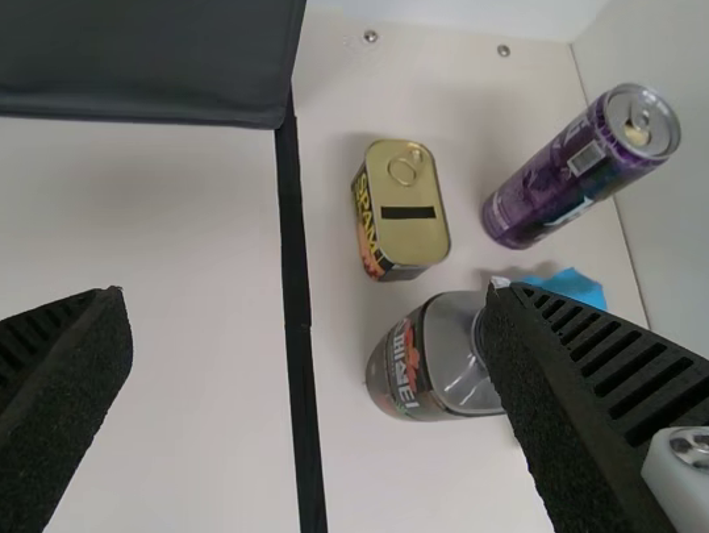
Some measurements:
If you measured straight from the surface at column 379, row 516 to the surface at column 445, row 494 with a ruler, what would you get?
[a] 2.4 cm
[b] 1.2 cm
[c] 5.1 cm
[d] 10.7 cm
[c] 5.1 cm
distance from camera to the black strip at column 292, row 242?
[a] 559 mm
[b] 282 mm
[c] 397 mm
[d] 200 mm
[c] 397 mm
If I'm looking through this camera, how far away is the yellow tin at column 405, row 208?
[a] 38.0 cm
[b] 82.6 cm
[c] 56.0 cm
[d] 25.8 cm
[a] 38.0 cm
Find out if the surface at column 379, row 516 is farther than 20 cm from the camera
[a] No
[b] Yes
[b] Yes
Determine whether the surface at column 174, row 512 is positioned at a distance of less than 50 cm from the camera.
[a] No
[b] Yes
[b] Yes
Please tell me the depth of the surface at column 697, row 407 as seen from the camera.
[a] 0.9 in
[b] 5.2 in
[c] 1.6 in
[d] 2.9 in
[d] 2.9 in
